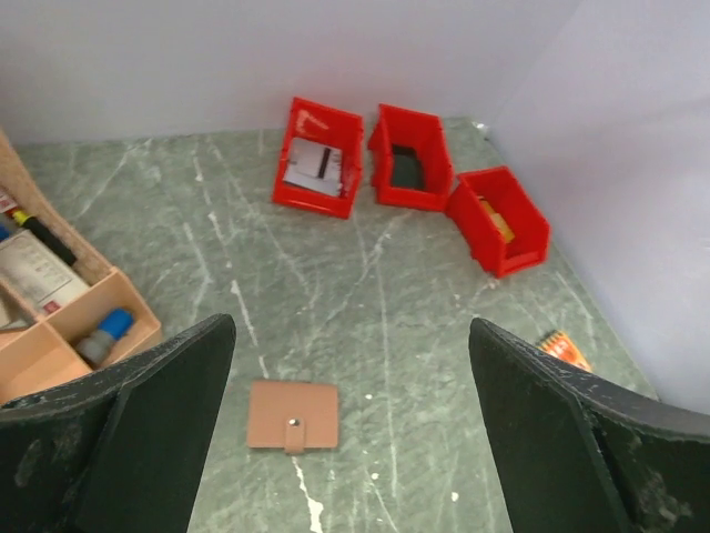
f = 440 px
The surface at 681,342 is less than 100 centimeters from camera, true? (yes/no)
Yes.
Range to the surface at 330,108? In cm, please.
70.7 centimeters, roughly.
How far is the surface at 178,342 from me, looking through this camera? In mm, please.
Roughly 111 millimeters from the viewpoint.
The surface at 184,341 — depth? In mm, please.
That's 112 millimeters.
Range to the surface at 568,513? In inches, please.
Its depth is about 3.1 inches.
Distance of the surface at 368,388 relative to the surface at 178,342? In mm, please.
The distance is about 485 millimeters.
